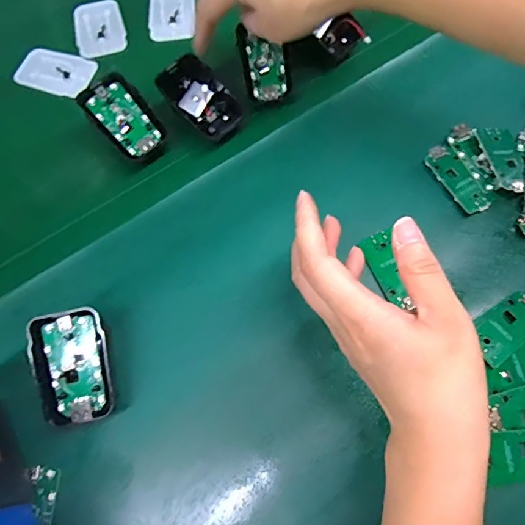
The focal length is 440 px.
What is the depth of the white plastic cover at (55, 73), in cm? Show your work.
Edge pixels: (22, 61), (90, 82)
Actual size ≈ 6.5 cm
Size in the image = √((90 − 22)² + (82 − 61)²) = 71 px
Depth = focal length × actual size ÷ size in the image = 440 × 6.5 ÷ 71 = 40.3 cm
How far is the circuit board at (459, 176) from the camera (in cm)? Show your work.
Edge pixels: (435, 146), (486, 209)
Actual size ≈ 6.5 cm
Size in the image = √((486 − 435)² + (209 − 146)²) = 81 px
Depth = focal length × actual size ÷ size in the image = 440 × 6.5 ÷ 81 = 35.3 cm
